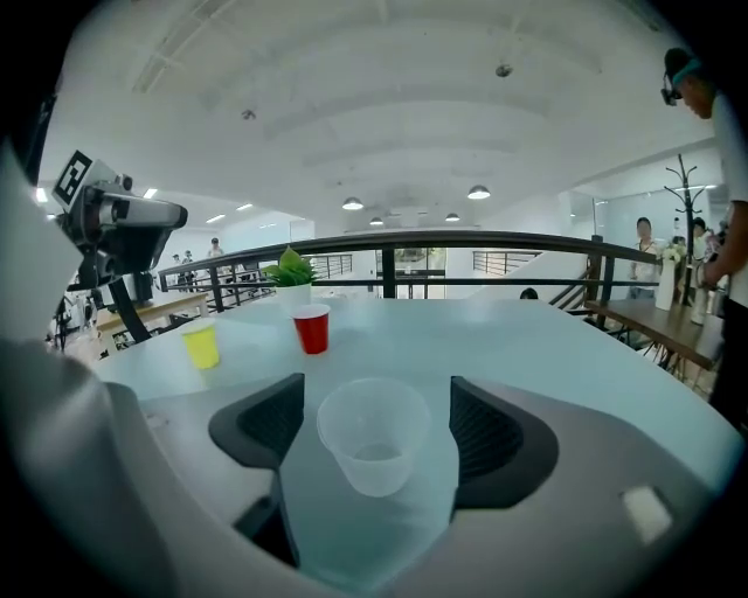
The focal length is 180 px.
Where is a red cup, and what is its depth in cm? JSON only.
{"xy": [310, 318], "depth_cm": 29.8}
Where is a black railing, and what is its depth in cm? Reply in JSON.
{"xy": [318, 248], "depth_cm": 88.6}
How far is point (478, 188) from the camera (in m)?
3.324
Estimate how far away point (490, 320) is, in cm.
43.7
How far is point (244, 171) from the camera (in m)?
2.708
